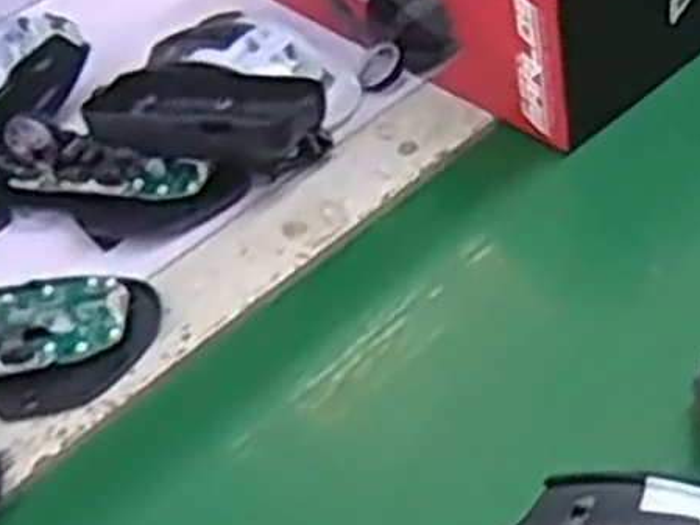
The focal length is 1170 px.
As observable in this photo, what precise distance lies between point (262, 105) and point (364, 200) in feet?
0.224

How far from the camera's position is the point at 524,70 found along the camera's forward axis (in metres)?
0.529

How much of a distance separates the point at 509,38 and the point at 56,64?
0.231 meters

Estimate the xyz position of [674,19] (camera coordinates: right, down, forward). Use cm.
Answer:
(15.7, -11.9, 54.9)

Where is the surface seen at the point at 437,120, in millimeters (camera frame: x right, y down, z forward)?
(44, -71, 583)

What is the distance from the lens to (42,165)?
1.876ft

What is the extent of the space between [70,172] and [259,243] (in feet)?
0.329

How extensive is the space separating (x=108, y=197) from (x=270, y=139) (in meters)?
0.082

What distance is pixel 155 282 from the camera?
53.4 centimetres

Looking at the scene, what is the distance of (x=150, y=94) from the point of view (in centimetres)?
60.0

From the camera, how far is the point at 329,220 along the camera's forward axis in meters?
0.542

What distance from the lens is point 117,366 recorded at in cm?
50.2

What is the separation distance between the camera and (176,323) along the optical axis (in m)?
0.513

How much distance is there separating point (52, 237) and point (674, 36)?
0.310 meters

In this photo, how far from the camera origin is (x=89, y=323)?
0.510m

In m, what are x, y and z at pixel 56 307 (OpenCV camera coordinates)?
(-0.120, 0.018, 0.519)

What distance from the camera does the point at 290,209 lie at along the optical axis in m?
0.552
